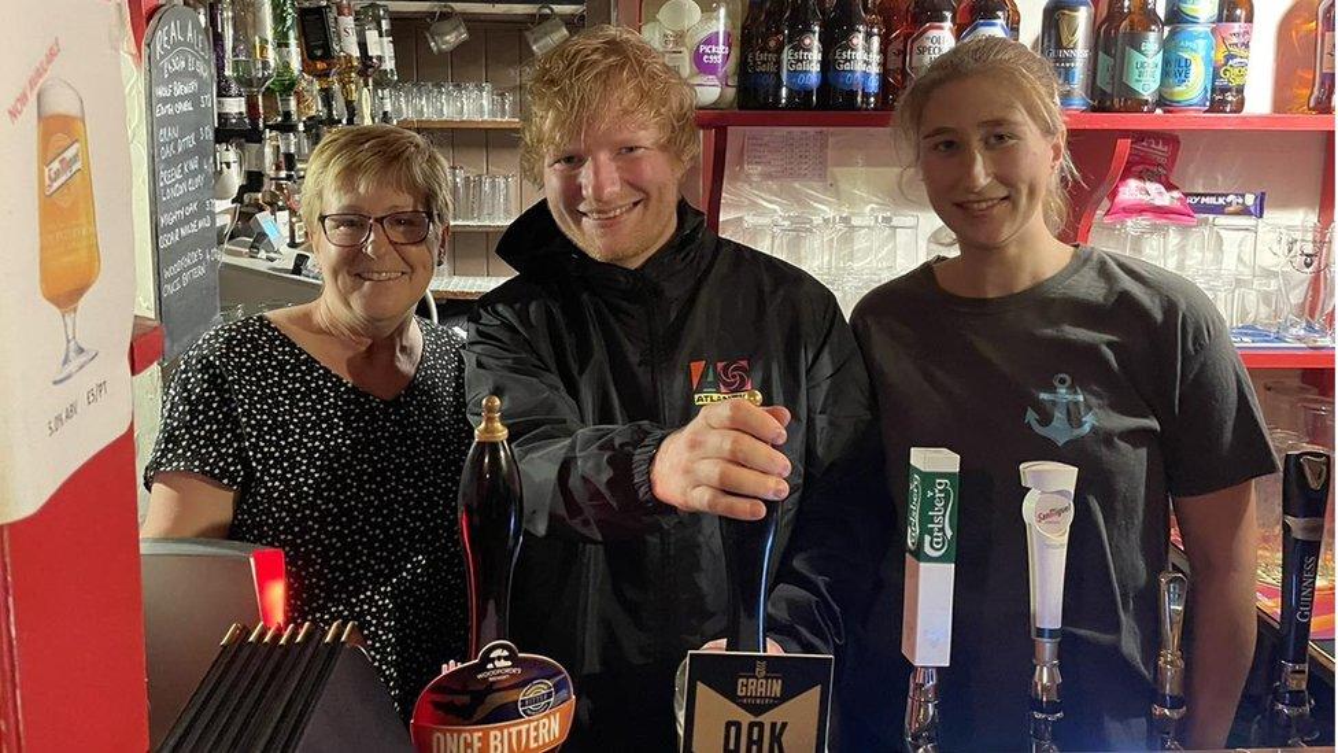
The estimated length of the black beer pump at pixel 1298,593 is 0.29 metres.
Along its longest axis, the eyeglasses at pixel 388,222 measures 0.12 metres.
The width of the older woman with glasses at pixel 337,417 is 0.35 metres.
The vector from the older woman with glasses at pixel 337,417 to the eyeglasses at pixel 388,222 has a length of 0.23 metres.
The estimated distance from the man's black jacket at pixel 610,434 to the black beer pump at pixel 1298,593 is 0.72 metres.
